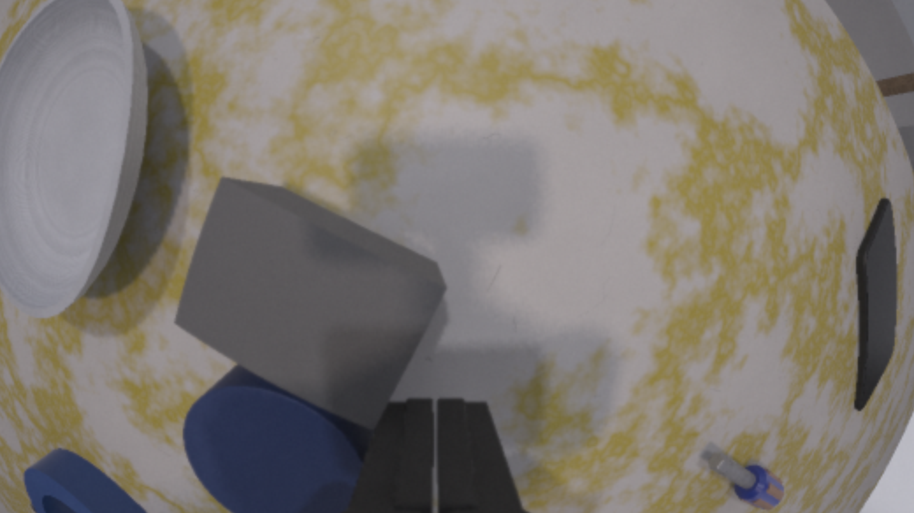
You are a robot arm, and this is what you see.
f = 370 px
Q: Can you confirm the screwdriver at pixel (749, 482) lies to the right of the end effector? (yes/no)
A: Yes.
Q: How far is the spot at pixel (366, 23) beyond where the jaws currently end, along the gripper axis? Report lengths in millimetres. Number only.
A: 29
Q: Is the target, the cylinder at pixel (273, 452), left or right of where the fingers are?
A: left
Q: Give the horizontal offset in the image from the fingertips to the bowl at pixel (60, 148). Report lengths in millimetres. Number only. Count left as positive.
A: +142
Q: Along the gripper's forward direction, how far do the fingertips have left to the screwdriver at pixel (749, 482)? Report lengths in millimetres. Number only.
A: 10
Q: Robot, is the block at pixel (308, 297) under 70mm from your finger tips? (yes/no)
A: Yes.
